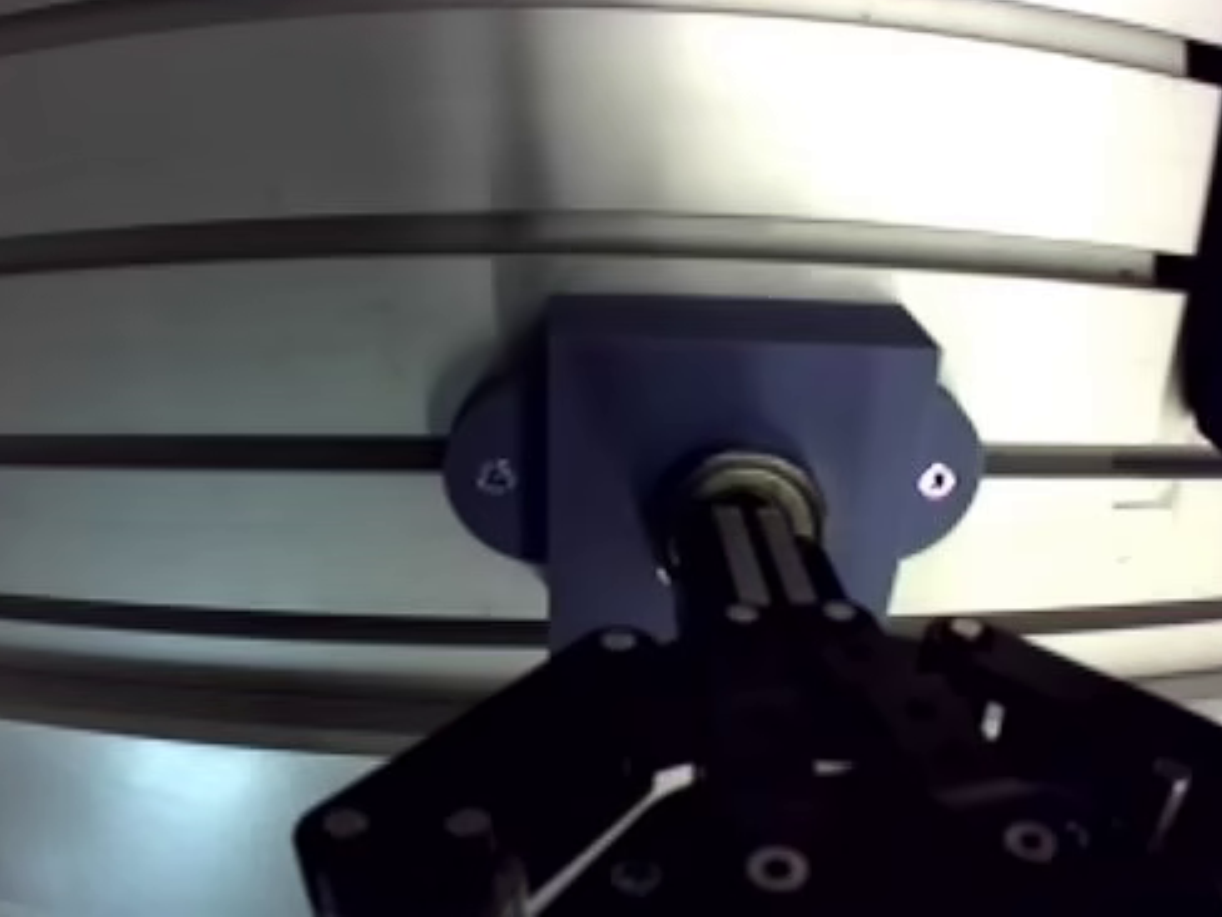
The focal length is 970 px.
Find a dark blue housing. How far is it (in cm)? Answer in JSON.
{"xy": [622, 402], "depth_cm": 17.9}
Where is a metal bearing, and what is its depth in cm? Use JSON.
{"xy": [752, 482], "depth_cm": 17.9}
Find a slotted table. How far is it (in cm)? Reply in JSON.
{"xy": [146, 301], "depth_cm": 19.3}
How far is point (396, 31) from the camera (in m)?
0.167
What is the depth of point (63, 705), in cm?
24.1
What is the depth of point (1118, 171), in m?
0.178
